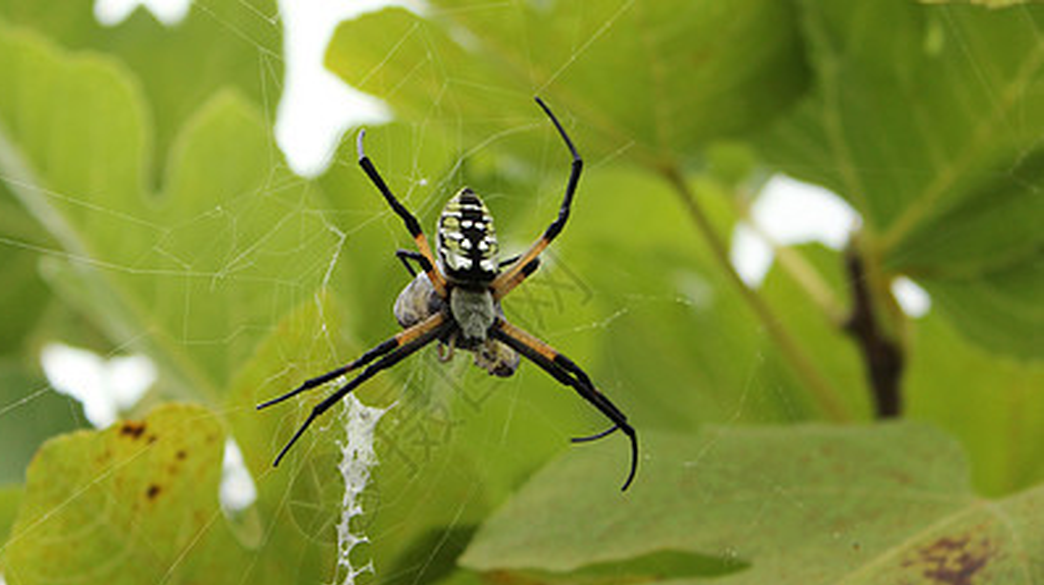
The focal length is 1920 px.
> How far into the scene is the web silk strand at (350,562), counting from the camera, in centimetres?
Roughly 27.8 centimetres
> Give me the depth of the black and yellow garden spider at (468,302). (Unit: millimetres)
Roughly 338 millimetres
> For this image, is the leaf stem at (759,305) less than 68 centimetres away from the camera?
Yep
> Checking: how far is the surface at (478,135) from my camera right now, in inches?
Roughly 12.6 inches
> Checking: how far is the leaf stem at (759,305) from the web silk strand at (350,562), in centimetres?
Roughly 9.2 centimetres
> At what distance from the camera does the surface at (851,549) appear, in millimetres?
Roughly 255 millimetres
